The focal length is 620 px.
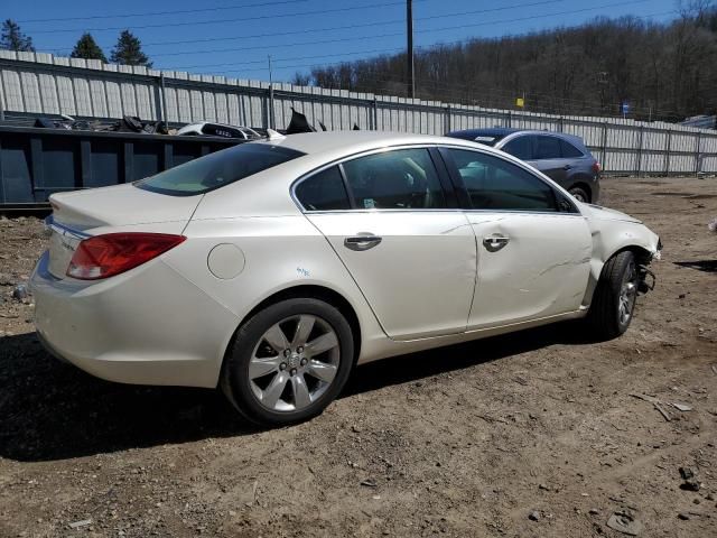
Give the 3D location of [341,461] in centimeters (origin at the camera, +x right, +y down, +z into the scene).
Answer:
(-8, 94, 303)

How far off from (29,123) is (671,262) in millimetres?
13187

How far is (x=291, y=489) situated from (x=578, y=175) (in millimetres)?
9130

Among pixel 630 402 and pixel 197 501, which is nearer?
pixel 197 501

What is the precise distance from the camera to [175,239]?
2.89 metres

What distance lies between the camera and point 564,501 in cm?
275

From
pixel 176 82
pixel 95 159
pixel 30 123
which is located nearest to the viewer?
pixel 95 159

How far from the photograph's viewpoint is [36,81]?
1509 cm

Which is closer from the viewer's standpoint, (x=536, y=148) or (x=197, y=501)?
(x=197, y=501)

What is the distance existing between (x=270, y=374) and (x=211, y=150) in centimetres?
700

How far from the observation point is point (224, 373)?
9.96 feet

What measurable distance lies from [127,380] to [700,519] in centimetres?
261

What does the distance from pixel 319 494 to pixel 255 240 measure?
123 cm

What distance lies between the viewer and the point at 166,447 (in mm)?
3088

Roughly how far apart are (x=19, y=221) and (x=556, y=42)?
75.6 m

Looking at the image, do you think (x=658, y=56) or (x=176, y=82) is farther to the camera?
(x=658, y=56)

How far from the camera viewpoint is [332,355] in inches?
131

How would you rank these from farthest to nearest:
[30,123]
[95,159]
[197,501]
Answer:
1. [30,123]
2. [95,159]
3. [197,501]

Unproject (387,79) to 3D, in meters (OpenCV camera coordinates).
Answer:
(1.34, -8.89, 29.06)

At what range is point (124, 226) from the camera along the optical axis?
2.88 metres

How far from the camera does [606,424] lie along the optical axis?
350 cm

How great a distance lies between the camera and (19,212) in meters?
8.24

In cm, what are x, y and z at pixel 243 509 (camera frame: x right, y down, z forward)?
(-48, 101, 262)
